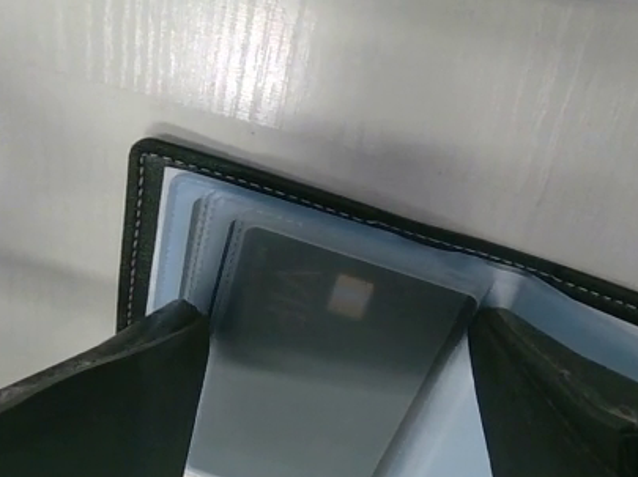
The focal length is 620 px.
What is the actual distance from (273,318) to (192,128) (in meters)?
0.05

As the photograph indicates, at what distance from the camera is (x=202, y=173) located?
14.5cm

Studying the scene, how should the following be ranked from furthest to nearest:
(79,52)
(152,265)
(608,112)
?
1. (152,265)
2. (79,52)
3. (608,112)

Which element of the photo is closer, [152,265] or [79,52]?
[79,52]

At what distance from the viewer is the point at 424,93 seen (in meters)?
0.13

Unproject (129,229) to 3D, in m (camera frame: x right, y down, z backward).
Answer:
(-0.048, -0.002, -0.160)

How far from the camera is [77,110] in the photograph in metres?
0.15

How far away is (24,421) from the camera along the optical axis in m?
0.07

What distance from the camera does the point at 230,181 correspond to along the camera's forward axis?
0.474 ft

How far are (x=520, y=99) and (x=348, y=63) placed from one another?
3.6 cm

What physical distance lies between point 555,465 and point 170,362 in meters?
0.07

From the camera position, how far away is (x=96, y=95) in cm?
14.6

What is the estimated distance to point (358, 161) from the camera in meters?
0.14

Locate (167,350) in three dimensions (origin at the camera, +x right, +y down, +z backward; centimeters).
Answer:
(-2.8, 2.1, -11.7)

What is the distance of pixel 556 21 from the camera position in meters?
0.12

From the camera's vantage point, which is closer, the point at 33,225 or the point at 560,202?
the point at 560,202

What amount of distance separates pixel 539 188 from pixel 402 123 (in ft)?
0.11

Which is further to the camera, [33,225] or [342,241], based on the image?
[33,225]

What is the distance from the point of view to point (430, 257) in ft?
0.46

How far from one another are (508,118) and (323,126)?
0.04 meters

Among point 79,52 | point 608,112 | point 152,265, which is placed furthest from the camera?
point 152,265

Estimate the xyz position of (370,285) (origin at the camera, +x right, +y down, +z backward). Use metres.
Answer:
(0.012, 0.011, -0.140)

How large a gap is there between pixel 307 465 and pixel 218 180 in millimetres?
85
